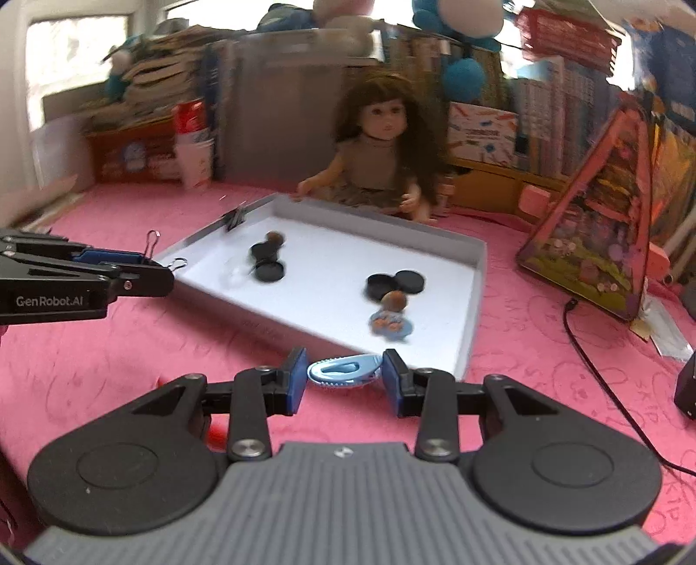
What depth does the camera see pixel (145, 366) at? In centimetres, please. Round it. Answer: 22
What depth does the camera see pixel (226, 127) at? In centimetres, please. Round it. Answer: 56
What depth does the camera see pixel (520, 97) at? In centimetres, please. Round it. Answer: 43
What depth does the camera see pixel (446, 496) at? In centimetres, please. Round it. Answer: 4
